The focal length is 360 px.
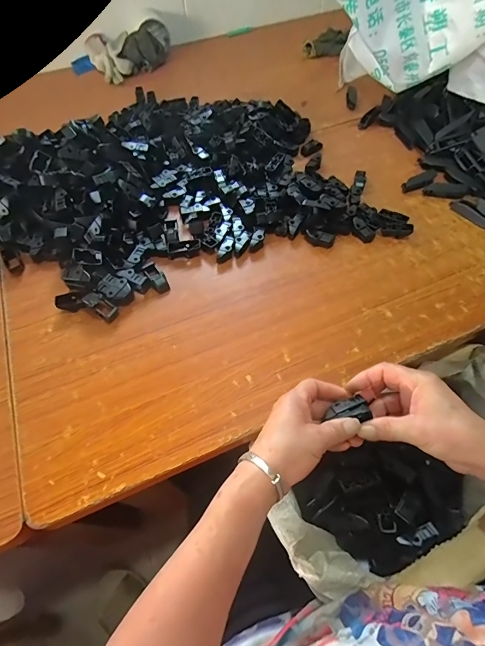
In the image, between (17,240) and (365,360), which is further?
(17,240)

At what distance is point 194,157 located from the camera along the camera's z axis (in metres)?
0.649

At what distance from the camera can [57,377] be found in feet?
1.503

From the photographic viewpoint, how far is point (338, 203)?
0.567m

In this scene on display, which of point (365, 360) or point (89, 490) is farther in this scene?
point (365, 360)

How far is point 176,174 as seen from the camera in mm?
635

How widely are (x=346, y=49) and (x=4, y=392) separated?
876mm

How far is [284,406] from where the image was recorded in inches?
13.94

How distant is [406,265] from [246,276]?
24.4 centimetres

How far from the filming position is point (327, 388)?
15.52 inches

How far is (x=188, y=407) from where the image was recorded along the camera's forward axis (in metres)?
0.435

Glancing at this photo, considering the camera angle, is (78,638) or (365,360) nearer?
(365,360)

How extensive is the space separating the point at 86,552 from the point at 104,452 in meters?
0.614

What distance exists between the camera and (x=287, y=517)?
0.402 m

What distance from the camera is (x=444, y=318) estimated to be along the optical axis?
48.8 centimetres

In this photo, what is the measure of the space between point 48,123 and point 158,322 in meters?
0.568

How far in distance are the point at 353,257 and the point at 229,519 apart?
16.14 inches

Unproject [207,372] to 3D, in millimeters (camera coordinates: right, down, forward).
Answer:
(-45, 64, 458)

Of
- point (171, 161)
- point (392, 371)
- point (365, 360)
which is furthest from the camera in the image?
point (171, 161)

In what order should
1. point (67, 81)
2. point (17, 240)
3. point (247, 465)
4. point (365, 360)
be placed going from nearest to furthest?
point (247, 465) → point (365, 360) → point (17, 240) → point (67, 81)

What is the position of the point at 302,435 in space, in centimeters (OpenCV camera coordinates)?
(5.6, 10.4, 33.2)

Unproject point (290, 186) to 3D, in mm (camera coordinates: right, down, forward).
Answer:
(82, -234, 613)

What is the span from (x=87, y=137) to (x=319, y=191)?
15.87 inches
